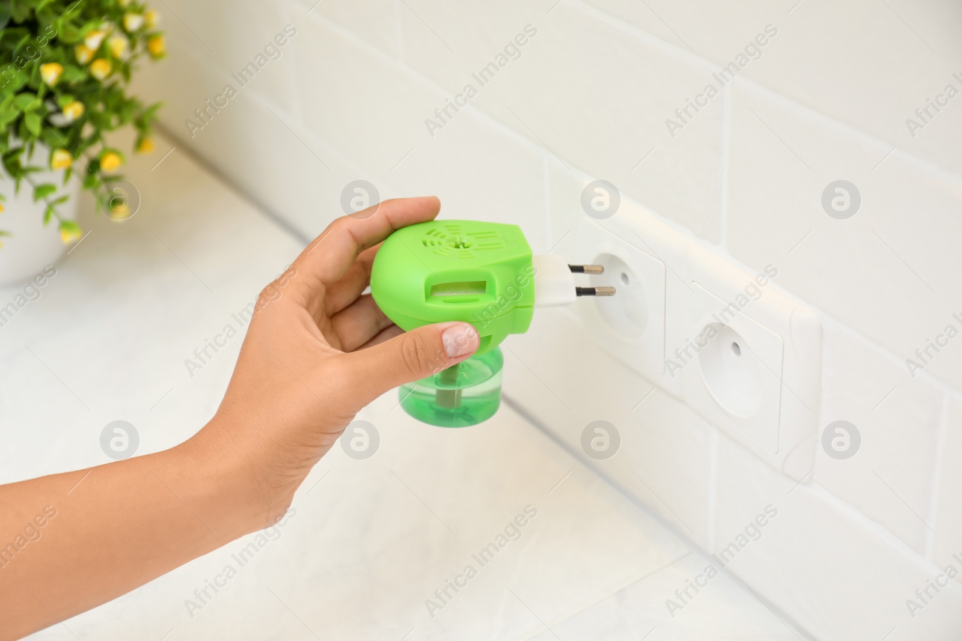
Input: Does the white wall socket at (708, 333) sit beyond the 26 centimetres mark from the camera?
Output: yep
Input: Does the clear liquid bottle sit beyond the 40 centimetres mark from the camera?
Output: yep
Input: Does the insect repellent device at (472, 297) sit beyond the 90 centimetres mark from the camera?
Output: nope
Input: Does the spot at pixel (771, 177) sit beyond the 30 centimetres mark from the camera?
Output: yep
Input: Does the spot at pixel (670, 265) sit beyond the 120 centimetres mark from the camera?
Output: nope
